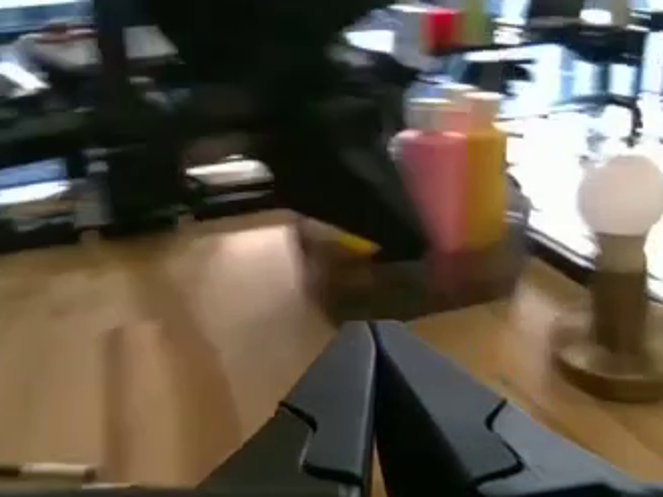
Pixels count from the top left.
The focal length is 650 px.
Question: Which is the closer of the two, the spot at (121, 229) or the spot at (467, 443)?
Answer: The spot at (467, 443).

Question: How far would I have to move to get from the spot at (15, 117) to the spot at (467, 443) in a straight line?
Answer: 110.8 cm.

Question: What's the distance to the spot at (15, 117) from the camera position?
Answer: 101.8 cm.

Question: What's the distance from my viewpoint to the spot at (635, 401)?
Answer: 43.0 cm.

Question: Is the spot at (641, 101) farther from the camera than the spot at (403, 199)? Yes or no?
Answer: Yes.

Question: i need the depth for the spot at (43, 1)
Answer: 322.5 cm.

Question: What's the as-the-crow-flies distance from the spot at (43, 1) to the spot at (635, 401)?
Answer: 352.6 cm.

